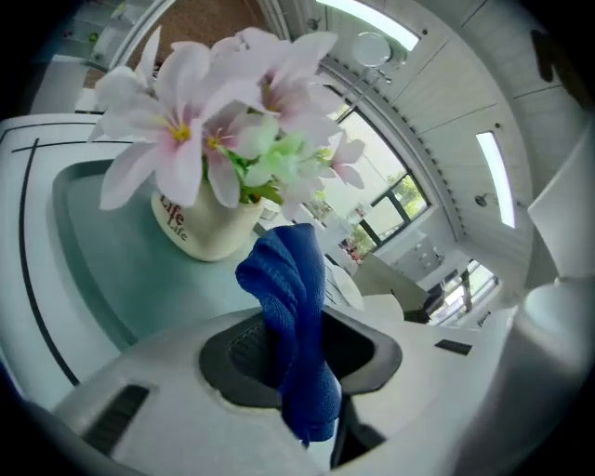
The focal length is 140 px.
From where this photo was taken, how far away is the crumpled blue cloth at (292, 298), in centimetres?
8.2 centimetres
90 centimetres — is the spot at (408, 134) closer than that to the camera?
nope
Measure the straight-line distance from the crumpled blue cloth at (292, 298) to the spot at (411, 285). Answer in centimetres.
305.0 centimetres
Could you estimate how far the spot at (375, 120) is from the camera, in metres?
1.907 metres
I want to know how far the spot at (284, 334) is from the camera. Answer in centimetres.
7.4 centimetres
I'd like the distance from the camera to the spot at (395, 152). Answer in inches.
83.8 inches
